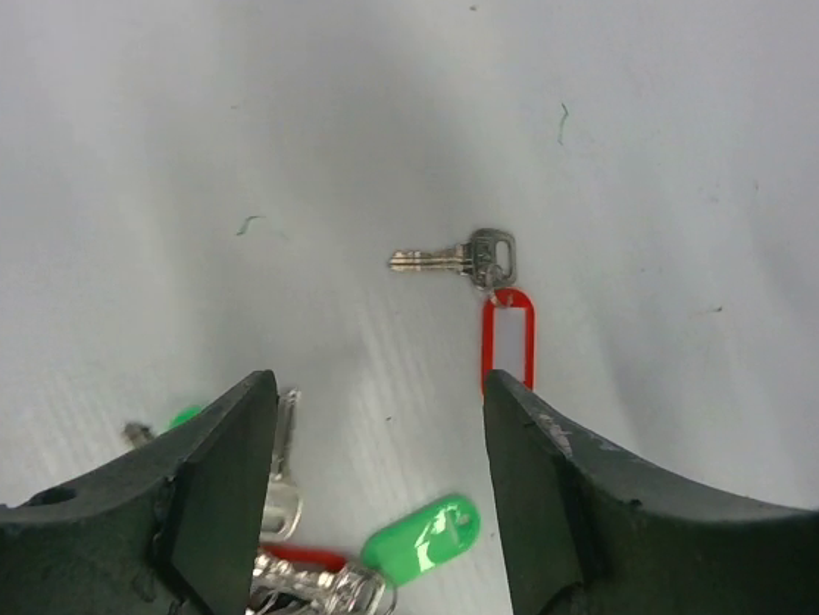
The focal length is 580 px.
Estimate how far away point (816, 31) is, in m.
0.274
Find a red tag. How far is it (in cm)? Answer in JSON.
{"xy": [506, 296], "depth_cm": 22.5}
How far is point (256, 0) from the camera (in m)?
0.200
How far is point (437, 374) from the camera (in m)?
0.217
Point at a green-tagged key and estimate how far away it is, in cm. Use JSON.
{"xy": [438, 531], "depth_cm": 21.4}
